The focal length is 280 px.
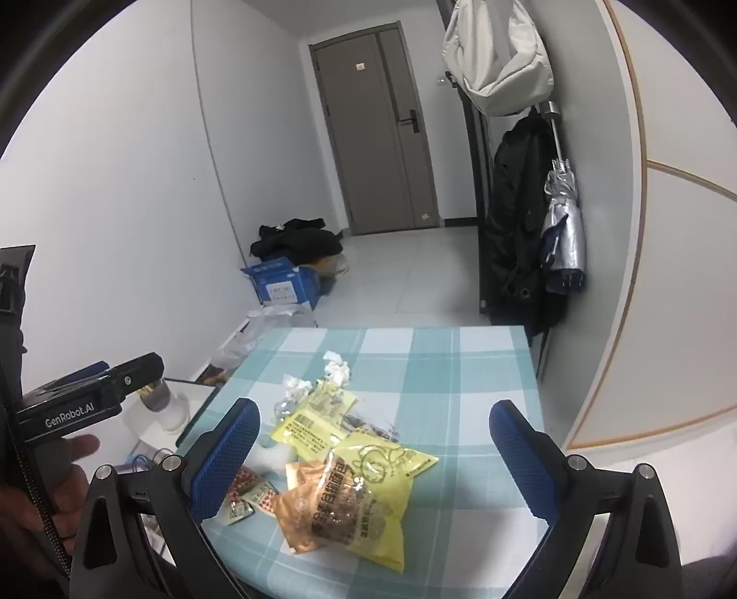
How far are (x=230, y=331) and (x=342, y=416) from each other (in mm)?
1126

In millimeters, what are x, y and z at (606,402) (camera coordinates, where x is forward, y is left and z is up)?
(367, -412, -149)

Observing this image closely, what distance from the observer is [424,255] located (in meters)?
1.85

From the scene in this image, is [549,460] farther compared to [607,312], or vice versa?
[607,312]

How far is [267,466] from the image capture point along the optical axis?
0.27 m

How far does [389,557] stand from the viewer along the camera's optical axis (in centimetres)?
15.8

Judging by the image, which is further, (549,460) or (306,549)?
(306,549)

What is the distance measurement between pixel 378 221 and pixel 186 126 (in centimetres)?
187.6

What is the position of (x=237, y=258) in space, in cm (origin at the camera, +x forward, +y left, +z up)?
(127.0, 68.9, 30.2)

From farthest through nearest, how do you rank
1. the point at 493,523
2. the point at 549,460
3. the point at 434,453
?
the point at 434,453 > the point at 493,523 > the point at 549,460

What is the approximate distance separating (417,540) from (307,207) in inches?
84.39

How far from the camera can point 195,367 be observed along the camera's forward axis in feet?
3.27

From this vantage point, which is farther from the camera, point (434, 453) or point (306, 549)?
point (434, 453)

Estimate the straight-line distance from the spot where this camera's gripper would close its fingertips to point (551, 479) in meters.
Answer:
0.09

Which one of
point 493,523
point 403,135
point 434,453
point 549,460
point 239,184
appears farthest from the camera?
point 403,135

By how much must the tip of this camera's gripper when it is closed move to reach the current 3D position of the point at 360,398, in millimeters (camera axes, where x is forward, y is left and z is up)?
(204, 19, -58)

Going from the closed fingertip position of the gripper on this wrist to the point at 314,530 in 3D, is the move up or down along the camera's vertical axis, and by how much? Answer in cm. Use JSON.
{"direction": "down", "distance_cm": 13.5}

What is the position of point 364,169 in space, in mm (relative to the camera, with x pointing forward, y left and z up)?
(2242, 101, 1317)

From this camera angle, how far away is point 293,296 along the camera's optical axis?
1.40 metres

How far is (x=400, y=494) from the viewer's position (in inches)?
7.81

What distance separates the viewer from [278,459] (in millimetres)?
251

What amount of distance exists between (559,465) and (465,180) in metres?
2.46

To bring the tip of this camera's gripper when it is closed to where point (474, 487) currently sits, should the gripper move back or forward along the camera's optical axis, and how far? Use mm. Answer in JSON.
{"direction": "forward", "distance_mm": 80}

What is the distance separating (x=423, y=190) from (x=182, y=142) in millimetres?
1908

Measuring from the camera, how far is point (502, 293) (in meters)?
0.50

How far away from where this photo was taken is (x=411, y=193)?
7.470 feet

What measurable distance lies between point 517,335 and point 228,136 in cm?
155.8
